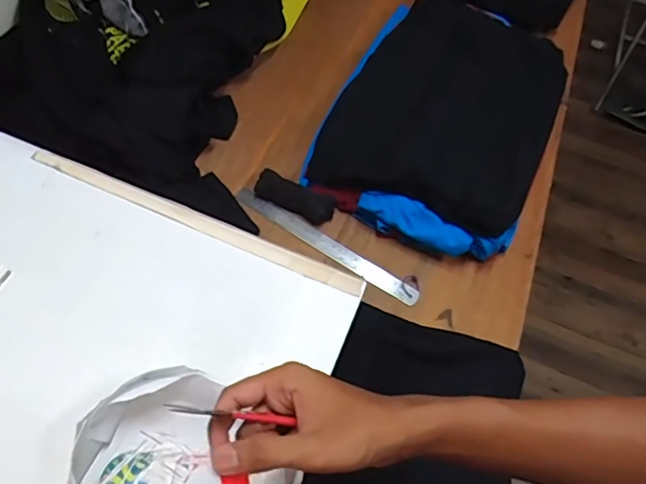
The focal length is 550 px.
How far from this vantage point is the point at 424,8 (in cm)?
110.5

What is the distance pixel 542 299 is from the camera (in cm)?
175.1

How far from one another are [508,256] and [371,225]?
222mm

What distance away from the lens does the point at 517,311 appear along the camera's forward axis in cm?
85.1

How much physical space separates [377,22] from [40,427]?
0.999 meters

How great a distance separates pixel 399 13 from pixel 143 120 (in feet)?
1.876

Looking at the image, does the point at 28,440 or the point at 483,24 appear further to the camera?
the point at 483,24

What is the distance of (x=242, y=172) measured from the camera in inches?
36.33

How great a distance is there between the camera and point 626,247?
1907 mm

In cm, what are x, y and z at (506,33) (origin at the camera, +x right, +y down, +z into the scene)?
(36.4, -41.4, 110.1)

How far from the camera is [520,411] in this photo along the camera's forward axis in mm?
393

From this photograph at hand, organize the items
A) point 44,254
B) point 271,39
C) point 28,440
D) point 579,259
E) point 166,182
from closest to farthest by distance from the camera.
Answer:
point 28,440 → point 44,254 → point 166,182 → point 271,39 → point 579,259

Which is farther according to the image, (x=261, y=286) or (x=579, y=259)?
(x=579, y=259)

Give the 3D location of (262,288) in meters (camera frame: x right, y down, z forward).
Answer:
(-0.069, 0.053, 0.625)

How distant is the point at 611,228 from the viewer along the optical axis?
194.0 cm

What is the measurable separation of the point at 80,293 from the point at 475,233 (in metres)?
0.540

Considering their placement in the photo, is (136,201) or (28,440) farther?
(136,201)

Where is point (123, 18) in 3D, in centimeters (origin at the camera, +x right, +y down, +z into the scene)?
(-32.6, -36.6, 90.7)

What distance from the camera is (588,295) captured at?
5.840ft

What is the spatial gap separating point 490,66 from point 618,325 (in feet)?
3.582

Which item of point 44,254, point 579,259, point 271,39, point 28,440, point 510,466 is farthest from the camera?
point 579,259

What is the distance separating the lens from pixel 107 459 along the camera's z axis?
1.669 ft

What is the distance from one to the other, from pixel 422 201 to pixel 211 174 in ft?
1.095
